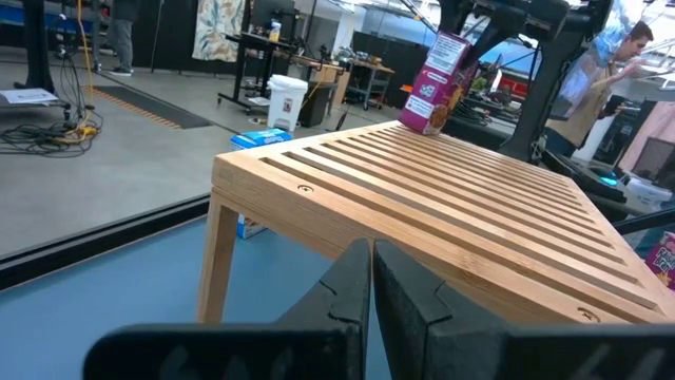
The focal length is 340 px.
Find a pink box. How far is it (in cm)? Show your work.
Pixel: (441, 82)
Endpoints: (419, 131), (463, 39)
Size in pixels = sqrt((463 - 419)**2 + (131 - 39)**2) = 102 px
Real size ~ 11.1 cm
Depth = focal length * real size / size in pixels = 340 * 11.1 / 102 = 37.0 cm
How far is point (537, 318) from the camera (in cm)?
13.8
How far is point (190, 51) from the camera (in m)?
5.326
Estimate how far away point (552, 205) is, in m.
0.286
